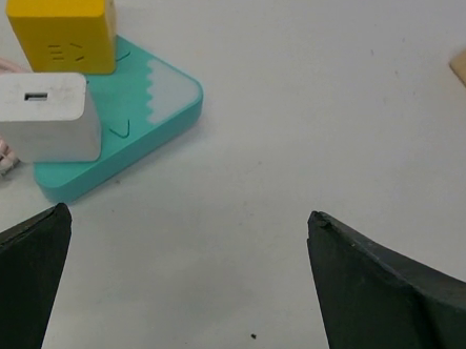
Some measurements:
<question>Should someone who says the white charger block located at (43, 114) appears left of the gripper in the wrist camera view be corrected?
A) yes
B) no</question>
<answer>B</answer>
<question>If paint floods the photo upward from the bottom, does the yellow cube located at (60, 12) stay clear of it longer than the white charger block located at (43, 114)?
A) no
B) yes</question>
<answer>B</answer>
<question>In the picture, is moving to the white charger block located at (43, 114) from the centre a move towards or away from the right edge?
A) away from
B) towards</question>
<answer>A</answer>
